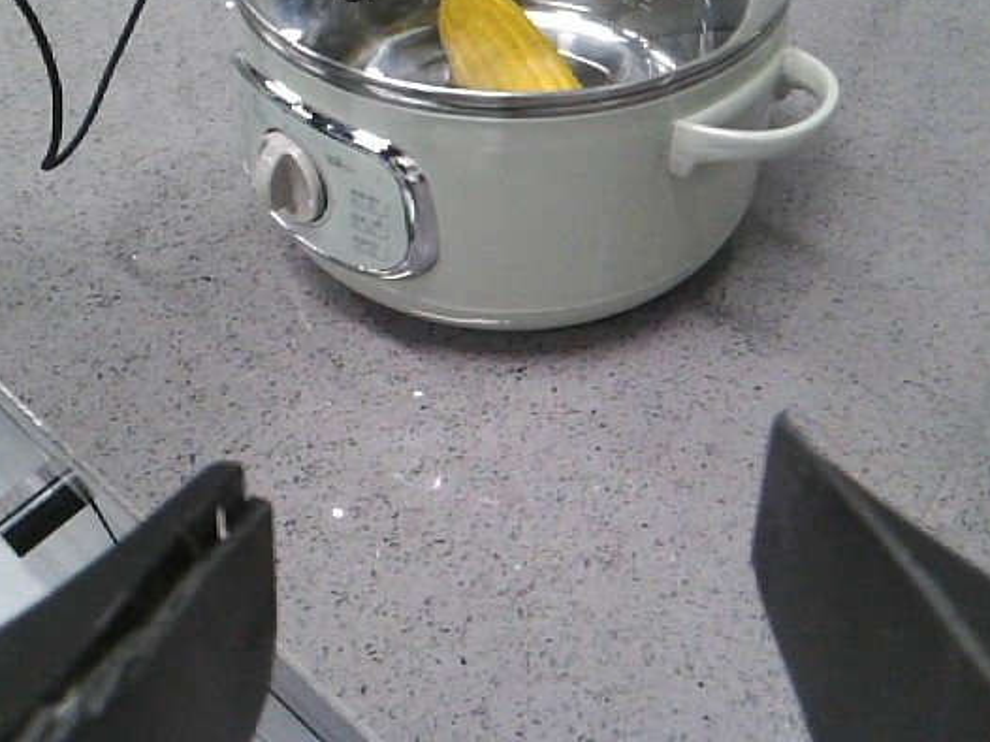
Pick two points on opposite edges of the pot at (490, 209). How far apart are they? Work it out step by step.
Physical size ≈ 23.4 cm
Edge pixels: (240, 94), (832, 76)
Apparent size = √((832 - 240)² + (94 - 76)²) = 592 px
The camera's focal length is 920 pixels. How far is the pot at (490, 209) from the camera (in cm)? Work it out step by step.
Distance from the camera = focal length × physical size / apparent size = 920 × 23.4 / 592 = 36.4 cm
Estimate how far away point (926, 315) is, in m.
0.436
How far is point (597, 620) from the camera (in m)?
0.333
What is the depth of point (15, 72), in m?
0.575
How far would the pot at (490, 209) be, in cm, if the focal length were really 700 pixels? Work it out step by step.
Distance from the camera = focal length × physical size / apparent size = 700 × 23.4 / 592 = 27.7 cm
